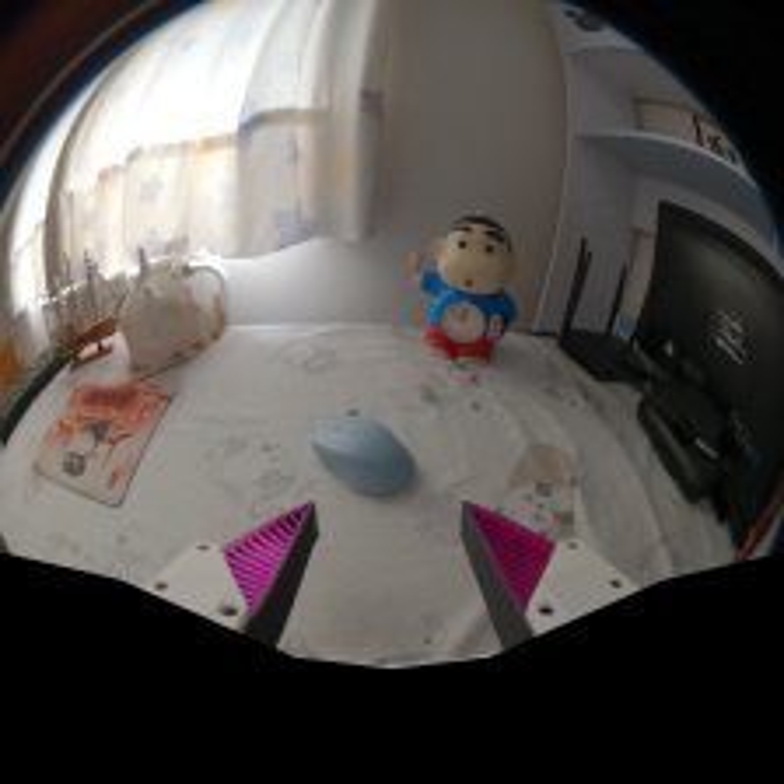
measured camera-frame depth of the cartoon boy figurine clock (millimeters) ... 409
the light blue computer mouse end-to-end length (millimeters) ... 84
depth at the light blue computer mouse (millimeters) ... 255
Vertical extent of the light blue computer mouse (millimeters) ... 35
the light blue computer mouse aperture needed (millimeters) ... 55
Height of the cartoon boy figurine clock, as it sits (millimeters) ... 200
